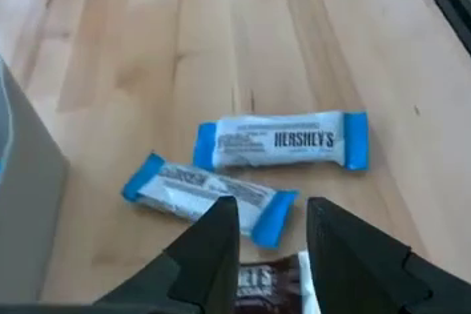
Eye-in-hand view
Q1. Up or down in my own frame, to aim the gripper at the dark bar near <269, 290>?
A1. down

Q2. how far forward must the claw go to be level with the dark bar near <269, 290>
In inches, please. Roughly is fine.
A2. ~2 in

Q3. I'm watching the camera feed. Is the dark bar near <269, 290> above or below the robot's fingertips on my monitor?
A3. below

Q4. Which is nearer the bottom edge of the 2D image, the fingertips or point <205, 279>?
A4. point <205, 279>

